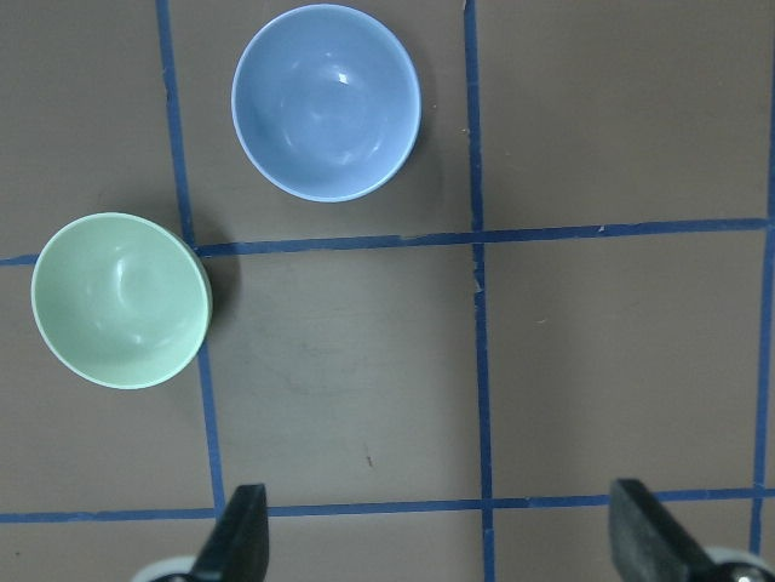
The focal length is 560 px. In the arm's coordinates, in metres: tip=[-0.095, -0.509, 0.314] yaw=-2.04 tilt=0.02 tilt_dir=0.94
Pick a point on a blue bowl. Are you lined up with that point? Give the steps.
Blue bowl: pixel (327, 85)
Where the gripper would land: (414, 319)
Error right in the picture ≈ -0.065 m
Error up in the picture ≈ 0.189 m
Picture right, in the arm's axes = (cos(yaw), sin(yaw)) = (cos(-2.04), sin(-2.04)) = (-0.452, -0.892)
Picture up, in the arm's axes = (-sin(yaw), cos(yaw)) = (0.892, -0.452)
Move = error right × picture right + error up × picture up = -0.065 × (-0.452, -0.892) + 0.189 × (0.892, -0.452) = (0.198, -0.027) m
Target = tip + move = (-0.095, -0.509) + (0.198, -0.027) = (0.103, -0.536) m
Distance to move = √(0.198² + (-0.027)²) = 0.200 m
Lined up (within 0.02 m)? 0.200 ≥ 0.02, so no
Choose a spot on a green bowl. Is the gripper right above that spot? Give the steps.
Green bowl: pixel (122, 300)
Where the gripper would land: (414, 319)
Error right in the picture ≈ -0.243 m
Error up in the picture ≈ 0.023 m
Picture right, in the arm's axes = (cos(yaw), sin(yaw)) = (cos(-2.04), sin(-2.04)) = (-0.452, -0.892)
Picture up, in the arm's axes = (-sin(yaw), cos(yaw)) = (0.892, -0.452)
Move = error right × picture right + error up × picture up = -0.243 × (-0.452, -0.892) + 0.023 × (0.892, -0.452) = (0.130, 0.206) m
Target = tip + move = (-0.095, -0.509) + (0.130, 0.206) = (0.035, -0.303) m
Distance to move = √(0.130² + 0.206²) = 0.244 m
Lined up (within 0.02 m)? 0.244 ≥ 0.02, so no
